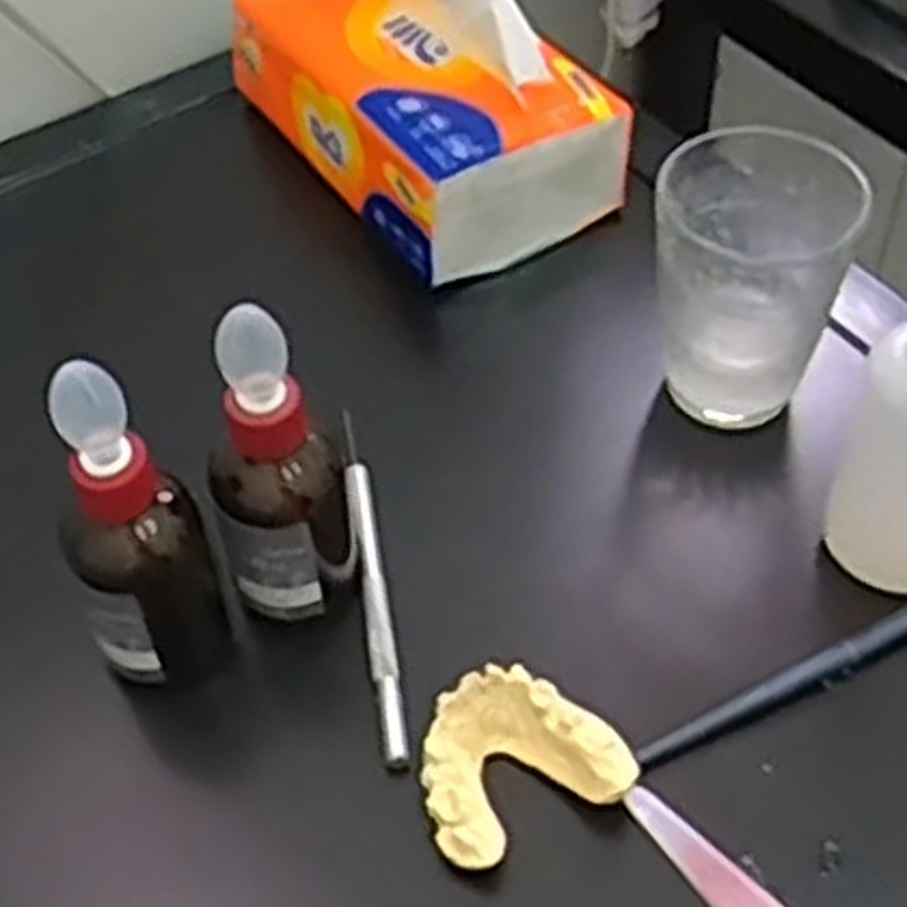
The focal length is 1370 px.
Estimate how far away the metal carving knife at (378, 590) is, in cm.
46.6
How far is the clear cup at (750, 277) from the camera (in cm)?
48.4
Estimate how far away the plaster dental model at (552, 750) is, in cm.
40.8
